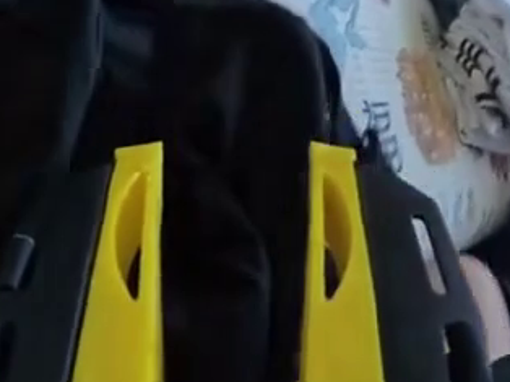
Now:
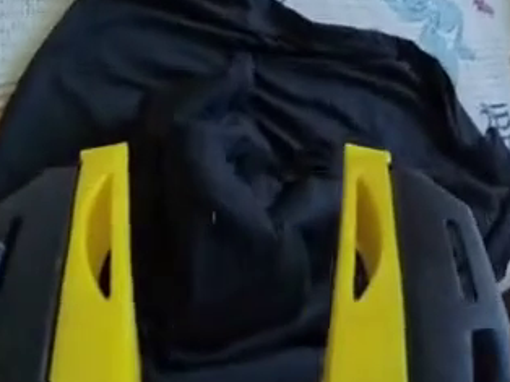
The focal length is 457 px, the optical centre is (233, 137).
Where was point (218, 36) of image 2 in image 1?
out of view
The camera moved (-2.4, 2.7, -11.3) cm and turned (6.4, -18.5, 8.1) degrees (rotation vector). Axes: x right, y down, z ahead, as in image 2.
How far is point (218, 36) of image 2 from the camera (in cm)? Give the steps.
Match in image 1: out of view, so can't triangulate
Estimated depth ≈ 44.4 cm
